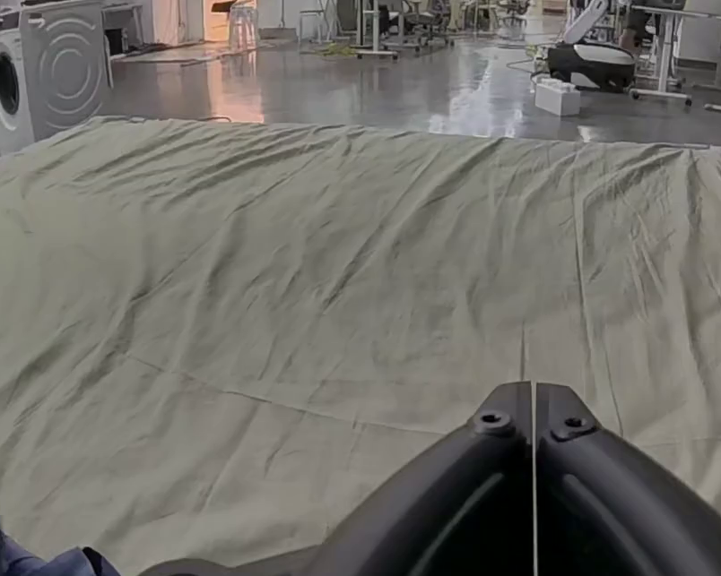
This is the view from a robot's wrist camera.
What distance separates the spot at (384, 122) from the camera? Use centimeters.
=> 311.4 cm
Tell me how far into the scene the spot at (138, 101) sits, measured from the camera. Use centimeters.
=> 428.0 cm
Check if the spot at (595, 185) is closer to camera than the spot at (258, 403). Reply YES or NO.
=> NO
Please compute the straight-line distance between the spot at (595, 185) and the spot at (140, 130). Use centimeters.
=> 105.9 cm
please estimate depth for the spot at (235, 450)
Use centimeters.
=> 38.1 cm
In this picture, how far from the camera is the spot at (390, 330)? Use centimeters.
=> 48.3 cm
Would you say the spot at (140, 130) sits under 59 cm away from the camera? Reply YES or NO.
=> NO
